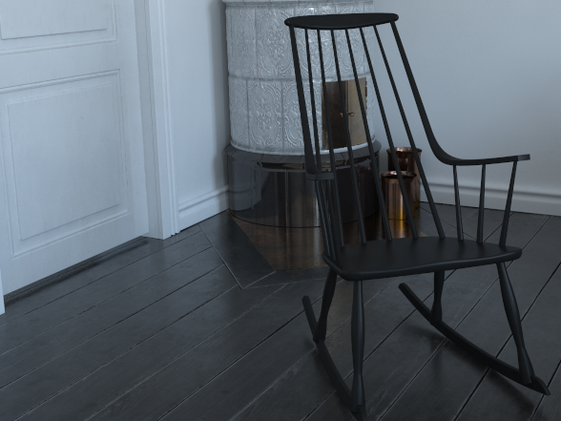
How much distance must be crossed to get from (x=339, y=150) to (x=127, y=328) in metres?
1.44

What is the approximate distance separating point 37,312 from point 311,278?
101 cm

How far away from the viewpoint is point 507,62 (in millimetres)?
3886

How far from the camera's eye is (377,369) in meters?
2.48

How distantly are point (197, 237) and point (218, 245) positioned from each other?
0.17 metres

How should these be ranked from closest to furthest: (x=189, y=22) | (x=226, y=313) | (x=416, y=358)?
(x=416, y=358) < (x=226, y=313) < (x=189, y=22)

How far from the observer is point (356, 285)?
2182 millimetres

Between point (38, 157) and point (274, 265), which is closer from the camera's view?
point (38, 157)

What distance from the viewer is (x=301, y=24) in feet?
8.74

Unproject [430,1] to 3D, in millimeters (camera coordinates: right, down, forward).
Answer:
(722, -1004, 3984)

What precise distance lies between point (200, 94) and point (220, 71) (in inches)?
7.9

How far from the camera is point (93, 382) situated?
2459 millimetres

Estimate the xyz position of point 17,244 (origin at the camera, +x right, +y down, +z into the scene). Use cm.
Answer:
(-97, 13, 312)

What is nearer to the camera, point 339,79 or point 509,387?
point 509,387

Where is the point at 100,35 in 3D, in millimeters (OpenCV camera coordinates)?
(-731, -710, 3379)

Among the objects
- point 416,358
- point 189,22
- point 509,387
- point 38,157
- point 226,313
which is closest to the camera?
point 509,387

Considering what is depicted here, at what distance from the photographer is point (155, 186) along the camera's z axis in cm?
372

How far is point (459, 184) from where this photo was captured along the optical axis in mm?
4128

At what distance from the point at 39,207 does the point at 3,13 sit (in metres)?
0.73

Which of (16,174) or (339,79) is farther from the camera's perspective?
(16,174)

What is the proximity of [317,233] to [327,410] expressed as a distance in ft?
5.17

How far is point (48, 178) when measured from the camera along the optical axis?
321cm

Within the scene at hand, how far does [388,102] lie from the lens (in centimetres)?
422
